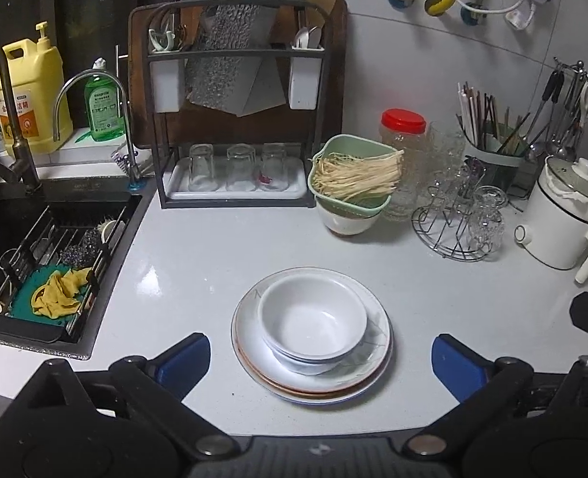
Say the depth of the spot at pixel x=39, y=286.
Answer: The depth is 57.8 cm.
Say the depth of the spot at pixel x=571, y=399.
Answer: The depth is 6.3 cm.
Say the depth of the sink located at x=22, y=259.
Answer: The depth is 58.0 cm.
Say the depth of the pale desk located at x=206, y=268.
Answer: The depth is 54.6 cm.
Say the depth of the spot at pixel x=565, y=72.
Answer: The depth is 57.6 cm.
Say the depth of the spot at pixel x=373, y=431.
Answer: The depth is 36.4 cm.
